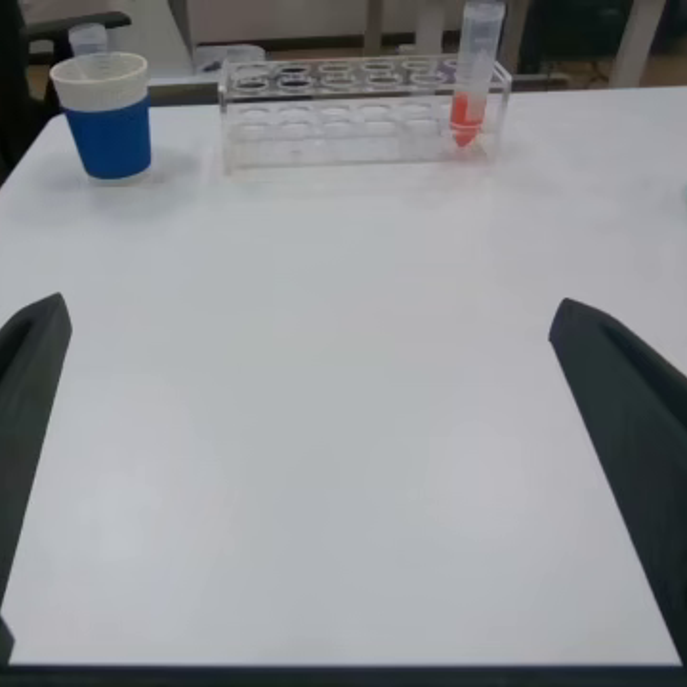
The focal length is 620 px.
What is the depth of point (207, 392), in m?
0.340
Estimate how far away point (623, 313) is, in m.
0.376
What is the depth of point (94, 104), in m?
0.476
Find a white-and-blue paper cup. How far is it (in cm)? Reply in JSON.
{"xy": [102, 83], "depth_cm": 46.5}
